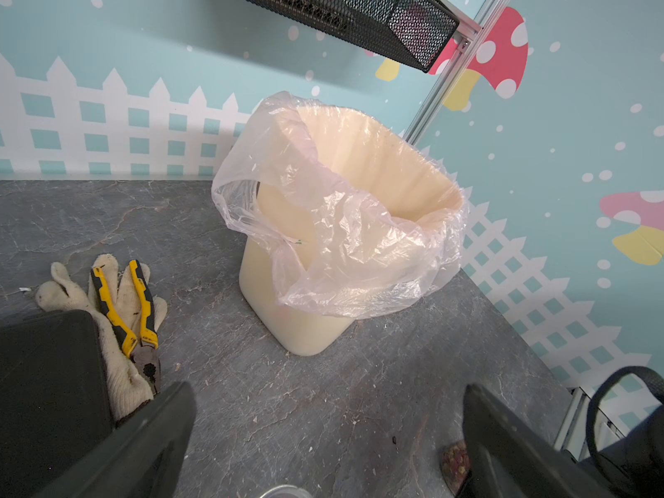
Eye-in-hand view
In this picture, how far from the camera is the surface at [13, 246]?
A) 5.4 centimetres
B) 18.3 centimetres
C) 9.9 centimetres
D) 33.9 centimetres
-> D) 33.9 centimetres
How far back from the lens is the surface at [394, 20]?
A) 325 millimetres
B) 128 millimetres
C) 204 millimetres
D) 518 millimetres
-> D) 518 millimetres
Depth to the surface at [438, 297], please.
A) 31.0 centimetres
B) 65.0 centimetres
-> B) 65.0 centimetres
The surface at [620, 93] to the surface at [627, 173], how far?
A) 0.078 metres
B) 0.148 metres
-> B) 0.148 metres
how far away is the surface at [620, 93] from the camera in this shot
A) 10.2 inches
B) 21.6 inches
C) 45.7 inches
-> B) 21.6 inches
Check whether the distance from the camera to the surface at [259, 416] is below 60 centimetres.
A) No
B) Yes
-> B) Yes
